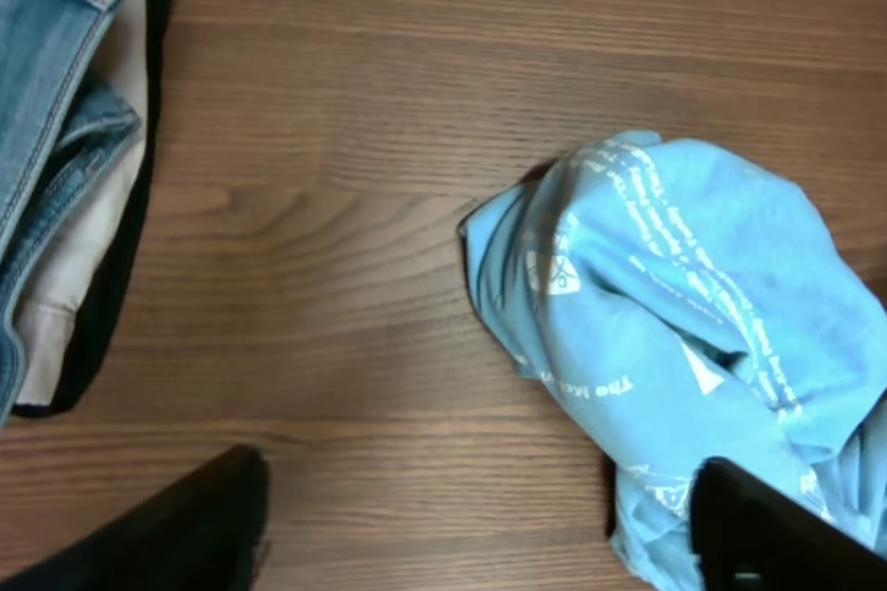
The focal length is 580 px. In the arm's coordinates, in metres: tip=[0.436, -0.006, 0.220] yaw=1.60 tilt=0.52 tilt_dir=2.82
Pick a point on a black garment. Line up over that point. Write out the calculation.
Black garment: at (99, 311)
Spot straight below the gripper: (401, 346)
Gap right in the image ≈ -0.145 m
Gap up in the image ≈ 0.018 m
Image right, in the arm's axes = (cos(yaw), sin(yaw)) = (cos(1.60), sin(1.60)) = (-0.029, 1.000)
Image up, in the arm's axes = (-sin(yaw), cos(yaw)) = (-1.000, -0.029)
Move = gap right · image right + gap up · image up = -0.145 · (-0.029, 1.000) + 0.018 · (-1.000, -0.029) = (-0.014, -0.146) m
Goal = tip + move = (0.436, -0.006) + (-0.014, -0.146) = (0.422, -0.152) m
Length of the move = √((-0.014)² + (-0.146)²) = 0.147 m
Lined up before the move (within 0.02 m)? 0.147 ≥ 0.02, so no
